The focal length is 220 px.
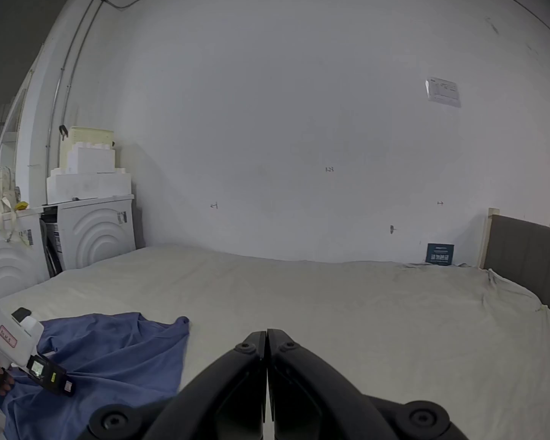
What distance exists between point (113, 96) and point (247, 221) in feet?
5.625

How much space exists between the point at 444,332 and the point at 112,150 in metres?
1.822

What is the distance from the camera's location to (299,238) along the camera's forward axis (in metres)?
1.130

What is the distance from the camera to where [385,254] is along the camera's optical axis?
102.9 cm

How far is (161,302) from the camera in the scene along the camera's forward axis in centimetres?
57.4

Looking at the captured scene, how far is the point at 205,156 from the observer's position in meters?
1.211

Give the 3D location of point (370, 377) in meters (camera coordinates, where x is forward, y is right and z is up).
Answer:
(0.315, 0.187, -0.298)

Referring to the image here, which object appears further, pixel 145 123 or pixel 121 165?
pixel 121 165

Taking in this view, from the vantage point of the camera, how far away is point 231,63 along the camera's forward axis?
109.6 cm

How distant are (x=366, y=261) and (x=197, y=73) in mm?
1526

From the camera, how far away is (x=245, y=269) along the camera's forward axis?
0.926 metres

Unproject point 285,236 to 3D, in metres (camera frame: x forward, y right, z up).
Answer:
(1.147, 0.057, -0.089)

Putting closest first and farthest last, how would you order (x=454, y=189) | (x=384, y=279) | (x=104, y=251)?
(x=384, y=279), (x=454, y=189), (x=104, y=251)

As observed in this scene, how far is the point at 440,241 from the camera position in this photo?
3.098 feet

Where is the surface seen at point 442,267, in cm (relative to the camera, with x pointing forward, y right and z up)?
(85.9, 84.6, -21.7)

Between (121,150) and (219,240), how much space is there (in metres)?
1.137

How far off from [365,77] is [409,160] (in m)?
0.496

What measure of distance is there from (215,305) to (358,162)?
0.908m

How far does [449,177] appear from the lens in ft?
2.939

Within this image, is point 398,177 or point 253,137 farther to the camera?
point 253,137

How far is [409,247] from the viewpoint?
0.994 metres

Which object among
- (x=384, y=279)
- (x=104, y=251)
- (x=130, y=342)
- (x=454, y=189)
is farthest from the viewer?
(x=104, y=251)

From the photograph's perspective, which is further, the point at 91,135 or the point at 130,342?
the point at 91,135
